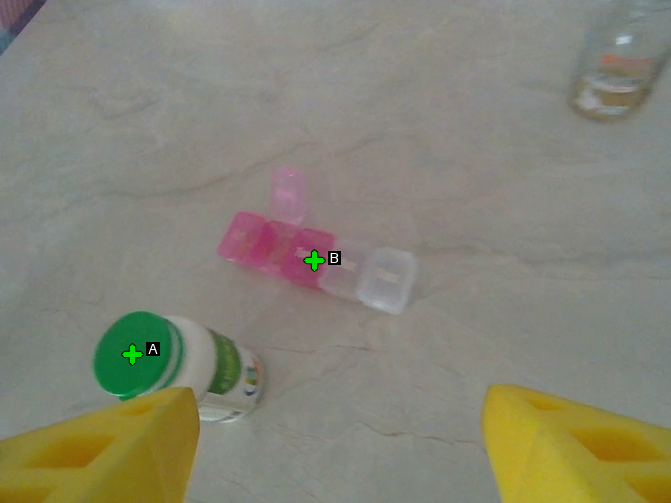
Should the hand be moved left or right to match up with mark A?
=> left
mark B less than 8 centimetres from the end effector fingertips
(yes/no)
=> no
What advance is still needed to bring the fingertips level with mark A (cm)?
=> 8.2 centimetres
